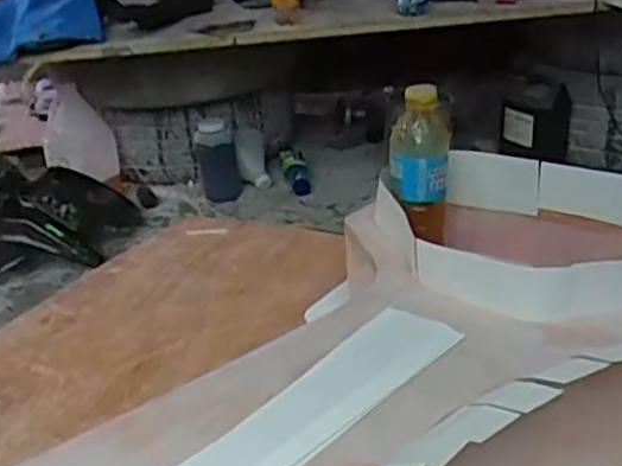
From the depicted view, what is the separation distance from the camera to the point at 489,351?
1.834ft

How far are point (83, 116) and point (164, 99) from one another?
213 mm

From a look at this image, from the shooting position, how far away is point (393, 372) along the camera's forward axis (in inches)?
21.11

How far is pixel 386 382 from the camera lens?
1.737ft

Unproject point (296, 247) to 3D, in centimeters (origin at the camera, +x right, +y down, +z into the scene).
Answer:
(-2.0, 2.0, 100.6)

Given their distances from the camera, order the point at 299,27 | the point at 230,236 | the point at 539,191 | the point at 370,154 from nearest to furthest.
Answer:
the point at 539,191
the point at 230,236
the point at 299,27
the point at 370,154

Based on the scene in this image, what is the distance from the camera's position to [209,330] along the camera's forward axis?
0.86 meters

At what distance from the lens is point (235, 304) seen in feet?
2.98

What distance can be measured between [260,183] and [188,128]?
0.22 m

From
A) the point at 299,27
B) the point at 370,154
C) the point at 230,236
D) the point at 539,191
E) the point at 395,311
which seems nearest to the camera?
the point at 395,311

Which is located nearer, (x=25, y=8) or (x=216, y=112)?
(x=25, y=8)

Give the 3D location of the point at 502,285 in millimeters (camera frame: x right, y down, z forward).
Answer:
(161, 44, 605)

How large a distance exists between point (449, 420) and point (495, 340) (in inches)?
4.09

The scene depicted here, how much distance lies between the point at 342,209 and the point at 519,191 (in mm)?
931

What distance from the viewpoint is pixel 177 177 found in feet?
6.21

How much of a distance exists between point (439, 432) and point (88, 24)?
1281 mm

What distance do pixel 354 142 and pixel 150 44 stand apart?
72.8 cm

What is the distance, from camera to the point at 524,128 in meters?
1.77

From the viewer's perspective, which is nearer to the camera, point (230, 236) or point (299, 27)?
point (230, 236)

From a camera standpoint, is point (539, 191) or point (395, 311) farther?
point (539, 191)

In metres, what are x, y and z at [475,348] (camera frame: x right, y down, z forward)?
(0.129, 0.090, 0.565)

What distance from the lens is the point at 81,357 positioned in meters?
0.82

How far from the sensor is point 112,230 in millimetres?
1605
